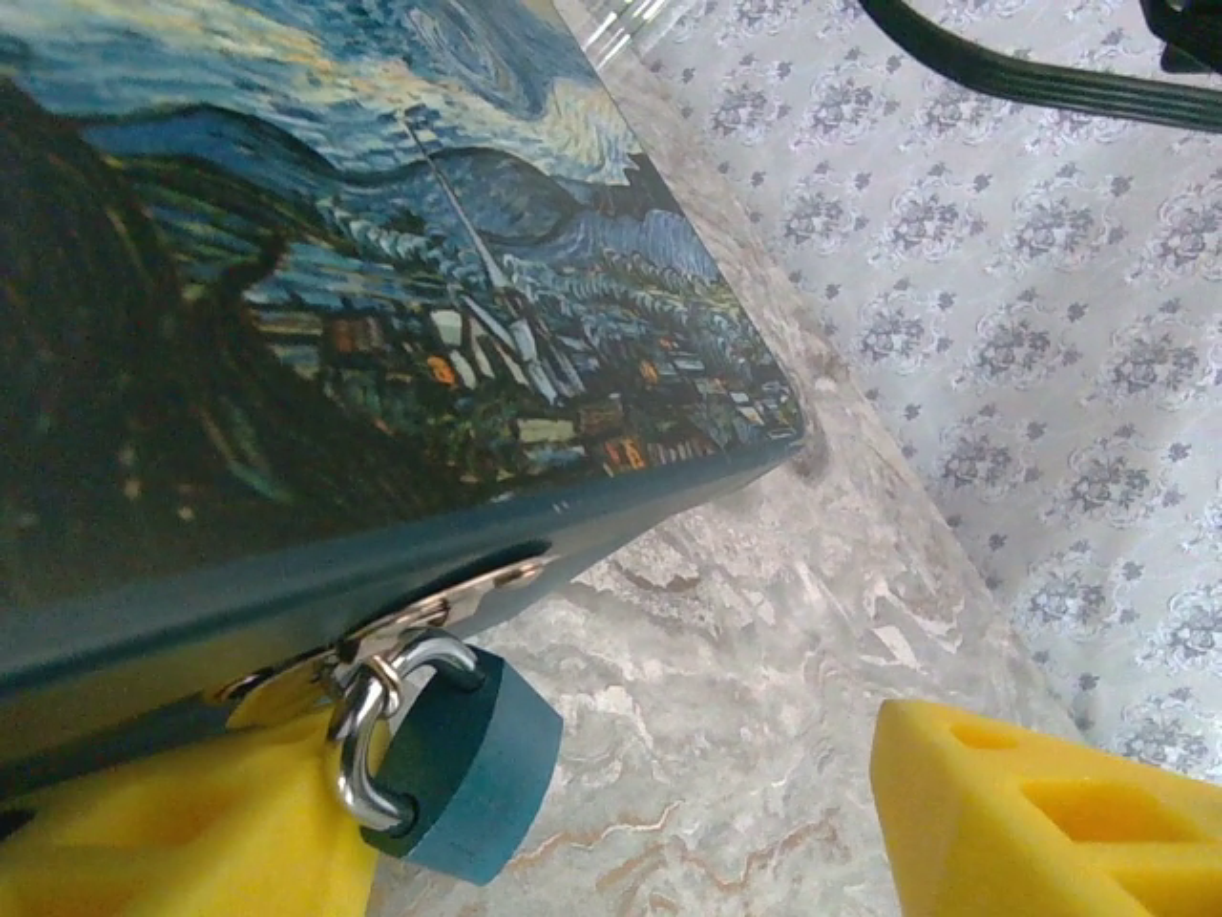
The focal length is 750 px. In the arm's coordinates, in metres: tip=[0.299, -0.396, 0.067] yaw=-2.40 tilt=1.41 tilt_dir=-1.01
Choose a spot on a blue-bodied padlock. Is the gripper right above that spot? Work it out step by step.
Blue-bodied padlock: pixel (451, 801)
Where the gripper would land: (398, 855)
Offset right in the picture: about -0.019 m (measured parallel to the ground, though from here the point appears right of the landing spot)
Offset up in the picture: about -0.011 m (measured parallel to the ground, though from here the point appears above the landing spot)
Picture right, in the arm's axes = (cos(yaw), sin(yaw)) = (cos(-2.40), sin(-2.40)) = (-0.737, -0.675)
Picture up, in the arm's axes = (-sin(yaw), cos(yaw)) = (0.675, -0.737)
Move = offset right * picture right + offset up * picture up = -0.019 * (-0.737, -0.675) + (-0.011) * (0.675, -0.737) = (0.007, 0.021) m
New position = tip + move = (0.299, -0.396) + (0.007, 0.021) = (0.306, -0.375) m
Distance to move = sqrt(0.007^2 + 0.021^2) = 0.022 m
Lined up (within 0.02 m)? 0.022 >= 0.02, so no
